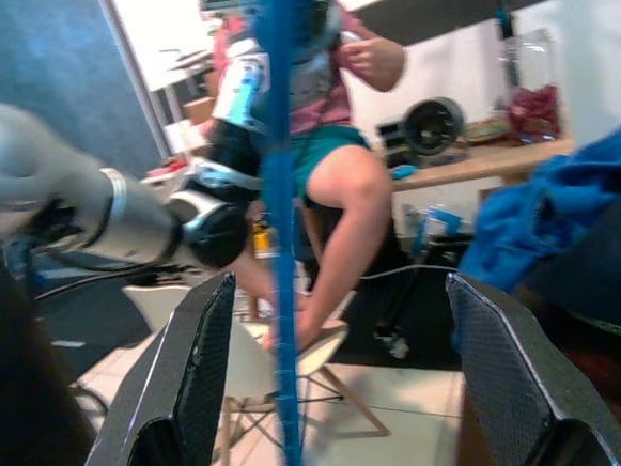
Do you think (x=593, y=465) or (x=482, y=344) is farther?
(x=482, y=344)

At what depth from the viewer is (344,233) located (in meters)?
0.973

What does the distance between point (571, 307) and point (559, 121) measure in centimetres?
70.4

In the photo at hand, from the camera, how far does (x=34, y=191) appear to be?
0.251m

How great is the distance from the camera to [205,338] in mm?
83

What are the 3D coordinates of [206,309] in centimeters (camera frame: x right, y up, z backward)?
(-2.2, -1.6, -8.9)

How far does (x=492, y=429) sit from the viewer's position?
3.39 inches

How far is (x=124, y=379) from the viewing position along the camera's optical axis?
0.073 meters

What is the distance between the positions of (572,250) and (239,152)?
300 millimetres

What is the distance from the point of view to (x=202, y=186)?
0.365 metres

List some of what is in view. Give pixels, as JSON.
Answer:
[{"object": "hanger bar", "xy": [277, 234]}]

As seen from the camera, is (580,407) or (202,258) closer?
(580,407)

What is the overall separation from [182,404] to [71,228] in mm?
252

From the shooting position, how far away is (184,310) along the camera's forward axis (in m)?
0.088

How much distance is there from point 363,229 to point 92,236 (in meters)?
0.719

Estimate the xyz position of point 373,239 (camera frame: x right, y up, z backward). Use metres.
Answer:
(0.141, -0.015, -0.972)

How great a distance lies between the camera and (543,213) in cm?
43.4

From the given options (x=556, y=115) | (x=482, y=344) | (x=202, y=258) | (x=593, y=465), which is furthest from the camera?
(x=556, y=115)
